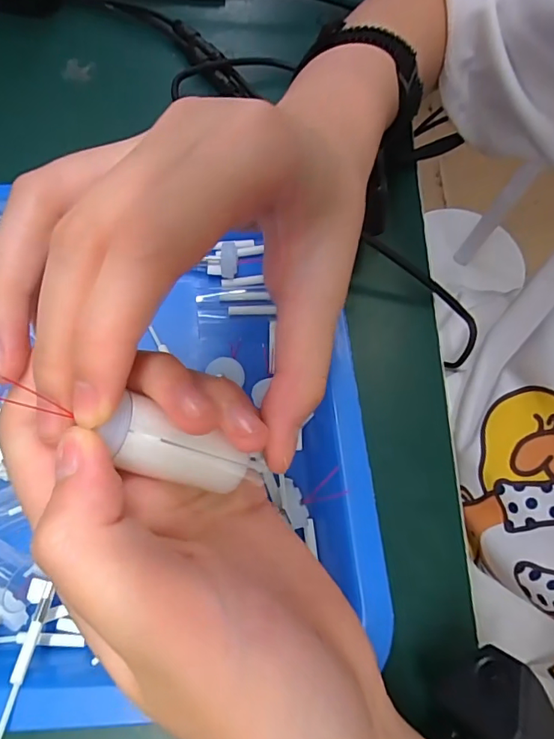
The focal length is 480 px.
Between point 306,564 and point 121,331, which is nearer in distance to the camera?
point 121,331

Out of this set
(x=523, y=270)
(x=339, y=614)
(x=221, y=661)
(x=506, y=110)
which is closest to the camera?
(x=221, y=661)

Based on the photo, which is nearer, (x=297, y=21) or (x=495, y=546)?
(x=495, y=546)

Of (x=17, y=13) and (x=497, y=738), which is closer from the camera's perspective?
(x=497, y=738)

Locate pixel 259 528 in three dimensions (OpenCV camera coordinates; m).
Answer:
(-0.007, 0.049, 0.148)

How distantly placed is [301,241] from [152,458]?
0.246ft

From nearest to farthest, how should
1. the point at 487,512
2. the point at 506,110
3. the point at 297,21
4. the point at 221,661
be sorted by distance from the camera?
the point at 221,661 < the point at 506,110 < the point at 487,512 < the point at 297,21

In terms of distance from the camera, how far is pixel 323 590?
14.1cm

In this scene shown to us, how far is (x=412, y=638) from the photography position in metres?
0.23

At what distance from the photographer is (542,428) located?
324 millimetres

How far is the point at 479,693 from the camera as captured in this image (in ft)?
0.61

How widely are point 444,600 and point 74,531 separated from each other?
201 millimetres

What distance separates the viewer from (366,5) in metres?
0.29

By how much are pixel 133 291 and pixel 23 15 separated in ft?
1.39

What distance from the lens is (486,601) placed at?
0.37 metres

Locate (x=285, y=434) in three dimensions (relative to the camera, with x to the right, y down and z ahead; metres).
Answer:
(0.001, 0.019, 0.140)

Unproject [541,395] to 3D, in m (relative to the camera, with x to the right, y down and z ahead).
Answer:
(0.162, 0.016, 0.324)

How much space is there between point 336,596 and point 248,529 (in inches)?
1.21

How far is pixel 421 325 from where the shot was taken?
0.988 feet

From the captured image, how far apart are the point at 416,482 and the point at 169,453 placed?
176 millimetres

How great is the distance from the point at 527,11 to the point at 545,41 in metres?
0.02

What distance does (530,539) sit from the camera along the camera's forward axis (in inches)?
12.23

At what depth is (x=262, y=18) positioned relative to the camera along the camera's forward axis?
0.40 m
